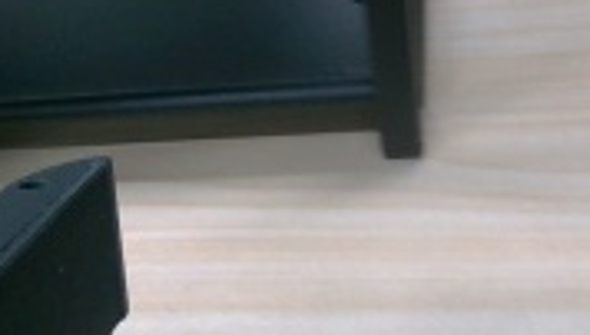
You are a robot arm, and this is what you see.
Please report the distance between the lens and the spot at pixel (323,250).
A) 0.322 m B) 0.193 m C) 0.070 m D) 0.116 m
D)
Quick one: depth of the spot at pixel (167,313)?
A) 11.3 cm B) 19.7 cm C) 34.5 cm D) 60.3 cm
A)
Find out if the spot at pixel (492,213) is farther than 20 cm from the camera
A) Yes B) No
B)
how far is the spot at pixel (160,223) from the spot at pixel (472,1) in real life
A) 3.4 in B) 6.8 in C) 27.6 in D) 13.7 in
A)
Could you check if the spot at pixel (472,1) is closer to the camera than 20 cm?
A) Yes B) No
A)
